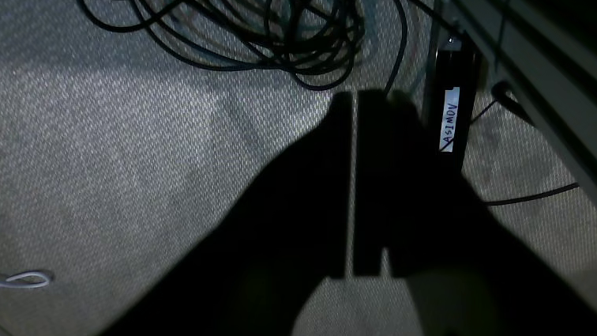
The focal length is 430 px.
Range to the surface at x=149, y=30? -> That's 65.2cm.
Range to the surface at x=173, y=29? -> That's 66.5cm.
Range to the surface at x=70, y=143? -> That's 80.8cm.
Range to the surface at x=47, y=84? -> That's 75.1cm.
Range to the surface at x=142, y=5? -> That's 65.1cm.
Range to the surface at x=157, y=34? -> That's 67.8cm.
